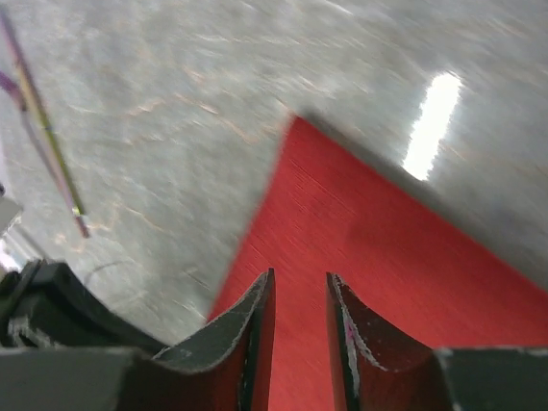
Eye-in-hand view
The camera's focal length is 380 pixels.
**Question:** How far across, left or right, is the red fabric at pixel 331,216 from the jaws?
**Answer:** 16 millimeters to the right

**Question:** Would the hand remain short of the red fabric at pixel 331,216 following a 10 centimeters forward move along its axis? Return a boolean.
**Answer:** false

